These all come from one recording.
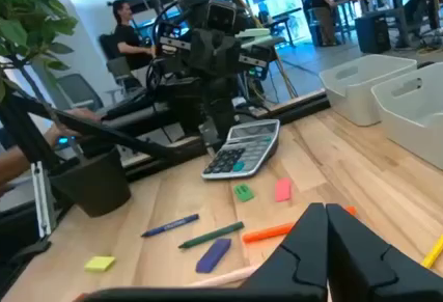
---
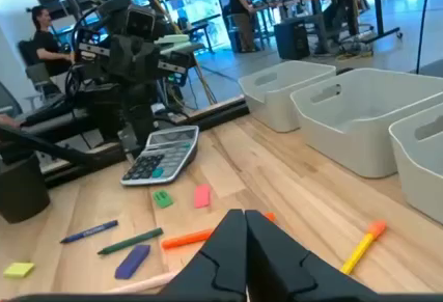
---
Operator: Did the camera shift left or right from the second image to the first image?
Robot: Left
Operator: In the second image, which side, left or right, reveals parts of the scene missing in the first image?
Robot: Right
